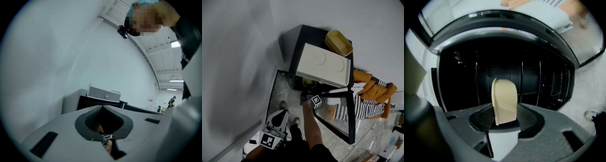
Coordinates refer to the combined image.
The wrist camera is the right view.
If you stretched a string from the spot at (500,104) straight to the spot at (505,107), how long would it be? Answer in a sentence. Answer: distance from the spot at (500,104) to the spot at (505,107) is roughly 0.5 in
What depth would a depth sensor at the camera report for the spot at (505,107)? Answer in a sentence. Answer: The depth at the spot at (505,107) is 3.5 in.
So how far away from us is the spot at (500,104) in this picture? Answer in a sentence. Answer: From the look of it, the spot at (500,104) is 3.4 in from the camera.
